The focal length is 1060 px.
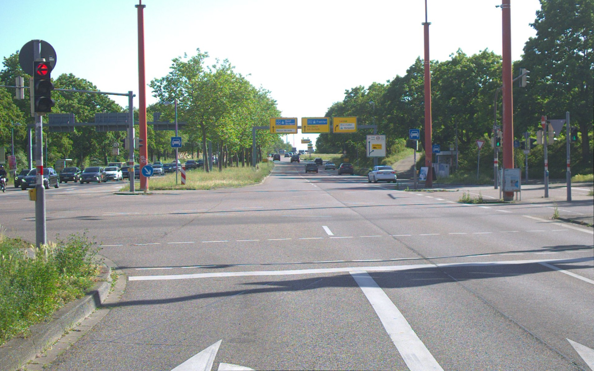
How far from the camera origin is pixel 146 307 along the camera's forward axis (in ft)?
36.7

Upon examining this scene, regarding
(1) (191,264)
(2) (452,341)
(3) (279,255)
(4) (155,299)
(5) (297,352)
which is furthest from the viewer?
(3) (279,255)

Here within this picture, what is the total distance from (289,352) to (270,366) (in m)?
0.72

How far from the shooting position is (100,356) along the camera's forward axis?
8430mm

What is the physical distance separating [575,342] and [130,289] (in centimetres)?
574

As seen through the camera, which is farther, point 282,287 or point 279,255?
point 279,255

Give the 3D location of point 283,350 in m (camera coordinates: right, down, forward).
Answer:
(-0.10, 1.37, 8.67)

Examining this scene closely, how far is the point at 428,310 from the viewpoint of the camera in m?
11.2

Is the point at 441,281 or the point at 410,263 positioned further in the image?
the point at 410,263

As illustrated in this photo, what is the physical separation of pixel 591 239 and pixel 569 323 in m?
12.2

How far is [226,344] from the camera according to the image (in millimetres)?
8999

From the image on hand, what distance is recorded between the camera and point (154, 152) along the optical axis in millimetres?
58219

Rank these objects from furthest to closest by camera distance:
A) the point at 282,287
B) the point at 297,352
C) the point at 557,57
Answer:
1. the point at 557,57
2. the point at 282,287
3. the point at 297,352

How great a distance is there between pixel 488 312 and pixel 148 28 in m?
49.1

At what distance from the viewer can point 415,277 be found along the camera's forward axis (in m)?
14.3

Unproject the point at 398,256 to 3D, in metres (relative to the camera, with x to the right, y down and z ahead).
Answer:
(1.73, 1.24, 17.68)

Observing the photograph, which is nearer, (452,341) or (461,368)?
(461,368)

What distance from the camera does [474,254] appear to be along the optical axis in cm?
1812

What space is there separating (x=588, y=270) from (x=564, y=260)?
1.52m

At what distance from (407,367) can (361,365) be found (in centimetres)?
35

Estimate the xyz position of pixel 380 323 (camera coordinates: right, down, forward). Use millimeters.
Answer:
(819, 1357, 10174)

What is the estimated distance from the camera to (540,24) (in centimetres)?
7798

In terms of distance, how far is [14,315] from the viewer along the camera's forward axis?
811 centimetres
